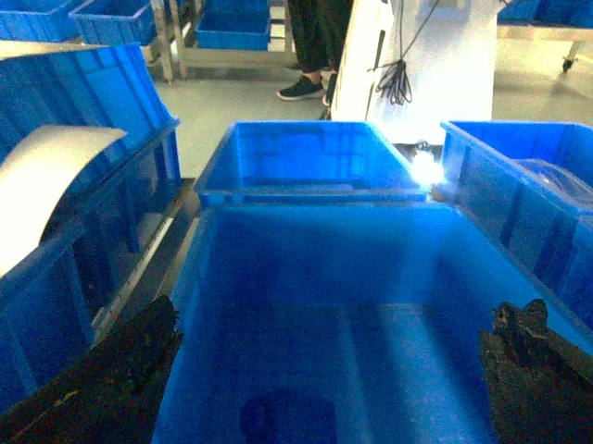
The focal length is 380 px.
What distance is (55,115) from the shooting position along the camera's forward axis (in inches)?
17.90

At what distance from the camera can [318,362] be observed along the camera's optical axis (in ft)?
1.48

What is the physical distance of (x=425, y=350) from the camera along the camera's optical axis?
18.49 inches

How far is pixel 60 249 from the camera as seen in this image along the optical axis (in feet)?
1.22

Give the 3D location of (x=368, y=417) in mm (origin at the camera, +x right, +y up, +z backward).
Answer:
(66, -196, -391)

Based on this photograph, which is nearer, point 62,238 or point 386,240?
point 62,238

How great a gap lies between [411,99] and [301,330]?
92.2 cm

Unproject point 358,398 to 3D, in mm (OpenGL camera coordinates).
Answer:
(58, -185, -411)

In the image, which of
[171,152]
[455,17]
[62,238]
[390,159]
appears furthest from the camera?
[455,17]

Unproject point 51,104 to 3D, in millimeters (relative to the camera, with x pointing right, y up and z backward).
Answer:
(-308, 153, -452)

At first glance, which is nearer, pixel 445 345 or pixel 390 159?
pixel 445 345

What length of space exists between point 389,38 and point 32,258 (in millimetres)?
1082

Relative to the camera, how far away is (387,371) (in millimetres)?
442

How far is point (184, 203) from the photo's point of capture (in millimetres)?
783

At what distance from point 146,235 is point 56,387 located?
25.50 inches

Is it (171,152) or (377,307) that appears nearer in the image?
(377,307)

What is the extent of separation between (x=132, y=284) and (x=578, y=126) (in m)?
1.01

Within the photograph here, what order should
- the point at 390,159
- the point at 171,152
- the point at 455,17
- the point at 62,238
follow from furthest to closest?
the point at 455,17, the point at 171,152, the point at 390,159, the point at 62,238

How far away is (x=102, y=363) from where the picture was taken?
0.236 feet

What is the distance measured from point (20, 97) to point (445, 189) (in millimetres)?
800

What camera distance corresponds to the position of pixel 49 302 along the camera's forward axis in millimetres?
371

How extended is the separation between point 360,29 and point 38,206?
3.731 feet

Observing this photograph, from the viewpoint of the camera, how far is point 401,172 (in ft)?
1.95
